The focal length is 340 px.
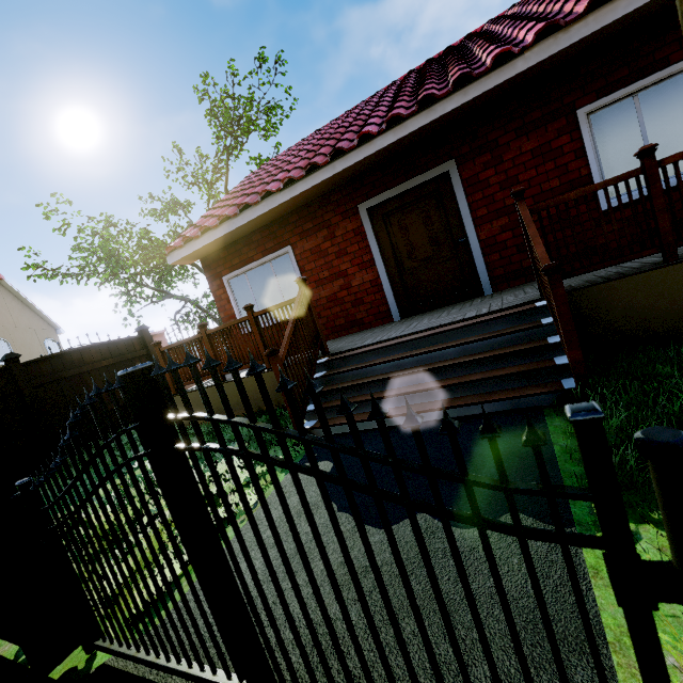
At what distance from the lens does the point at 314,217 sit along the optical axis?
666 centimetres

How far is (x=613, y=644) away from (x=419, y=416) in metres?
1.27

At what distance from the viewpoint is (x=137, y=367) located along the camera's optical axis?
1200mm

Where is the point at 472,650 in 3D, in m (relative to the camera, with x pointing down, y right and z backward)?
(1.23, 0.52, -1.36)

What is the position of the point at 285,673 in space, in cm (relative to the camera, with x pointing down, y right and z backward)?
(149, -25, -153)

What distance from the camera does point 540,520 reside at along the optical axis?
6.01 ft

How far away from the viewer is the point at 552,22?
4094mm

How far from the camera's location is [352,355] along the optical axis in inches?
178

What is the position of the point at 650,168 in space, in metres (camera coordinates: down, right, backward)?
(-1.59, 2.83, -3.13)

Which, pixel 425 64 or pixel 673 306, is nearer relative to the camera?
pixel 673 306

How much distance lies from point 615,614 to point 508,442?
1332 mm

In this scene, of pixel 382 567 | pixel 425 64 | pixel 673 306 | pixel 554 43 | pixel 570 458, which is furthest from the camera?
pixel 425 64

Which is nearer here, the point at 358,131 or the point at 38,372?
the point at 358,131

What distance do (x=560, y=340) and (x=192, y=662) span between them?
342 cm

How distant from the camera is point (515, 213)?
17.3 feet

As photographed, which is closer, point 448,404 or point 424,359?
point 448,404

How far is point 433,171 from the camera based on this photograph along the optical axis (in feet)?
18.3

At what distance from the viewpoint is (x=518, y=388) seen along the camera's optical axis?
125 inches

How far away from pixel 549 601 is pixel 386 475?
1398 millimetres

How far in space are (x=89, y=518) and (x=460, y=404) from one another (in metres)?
2.87

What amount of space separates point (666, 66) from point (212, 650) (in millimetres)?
7353

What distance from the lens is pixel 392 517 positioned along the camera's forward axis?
88.7 inches

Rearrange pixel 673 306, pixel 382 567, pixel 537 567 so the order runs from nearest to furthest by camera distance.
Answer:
pixel 537 567, pixel 382 567, pixel 673 306
